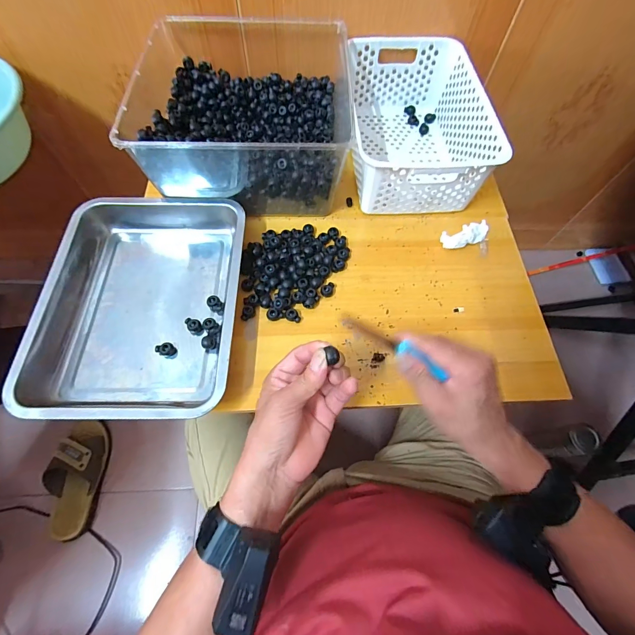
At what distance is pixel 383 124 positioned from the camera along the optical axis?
2.106 feet

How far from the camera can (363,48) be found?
1.888ft

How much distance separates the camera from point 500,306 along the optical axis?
0.476 meters

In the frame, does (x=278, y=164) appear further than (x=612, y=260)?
No

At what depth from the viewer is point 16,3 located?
0.533 m

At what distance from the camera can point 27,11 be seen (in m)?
0.545

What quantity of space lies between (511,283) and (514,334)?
7.9cm

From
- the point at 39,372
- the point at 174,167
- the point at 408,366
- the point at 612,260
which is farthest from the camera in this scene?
the point at 612,260

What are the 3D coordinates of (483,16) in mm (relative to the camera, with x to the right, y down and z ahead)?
(270, -491, 549)

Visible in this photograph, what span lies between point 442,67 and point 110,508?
1.140 meters

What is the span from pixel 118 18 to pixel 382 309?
652 mm

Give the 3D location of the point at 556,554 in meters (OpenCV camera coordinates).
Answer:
(0.221, 0.218, 0.310)

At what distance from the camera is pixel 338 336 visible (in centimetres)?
45.3

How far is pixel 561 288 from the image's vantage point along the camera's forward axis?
3.609 feet

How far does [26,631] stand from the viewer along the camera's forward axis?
68.9 centimetres

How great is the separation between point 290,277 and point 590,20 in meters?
0.658

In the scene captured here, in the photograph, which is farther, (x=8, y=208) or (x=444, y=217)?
(x=8, y=208)

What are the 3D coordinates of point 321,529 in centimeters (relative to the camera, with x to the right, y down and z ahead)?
(0.4, 21.4, 34.0)

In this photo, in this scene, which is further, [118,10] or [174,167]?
[118,10]

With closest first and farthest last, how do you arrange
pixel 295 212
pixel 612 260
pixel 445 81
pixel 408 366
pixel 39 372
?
1. pixel 408 366
2. pixel 39 372
3. pixel 295 212
4. pixel 445 81
5. pixel 612 260

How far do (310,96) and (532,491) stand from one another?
0.642 m

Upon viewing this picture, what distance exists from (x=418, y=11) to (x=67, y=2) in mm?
568

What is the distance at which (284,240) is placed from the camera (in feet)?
1.652
